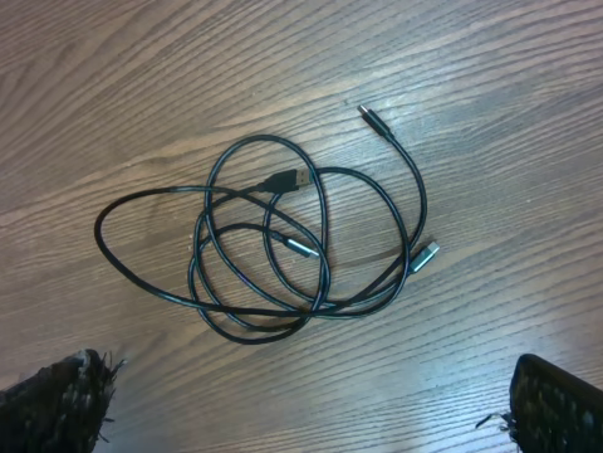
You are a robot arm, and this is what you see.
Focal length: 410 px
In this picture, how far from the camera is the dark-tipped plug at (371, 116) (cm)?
31.2 cm.
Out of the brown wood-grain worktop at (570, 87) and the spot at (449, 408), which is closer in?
The brown wood-grain worktop at (570, 87).
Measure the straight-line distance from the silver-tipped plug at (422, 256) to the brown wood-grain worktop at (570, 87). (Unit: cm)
16.7 cm.
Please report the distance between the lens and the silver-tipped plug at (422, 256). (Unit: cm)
32.7 cm.
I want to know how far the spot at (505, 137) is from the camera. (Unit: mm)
308 mm.
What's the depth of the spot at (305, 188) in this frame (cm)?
34.7 cm.
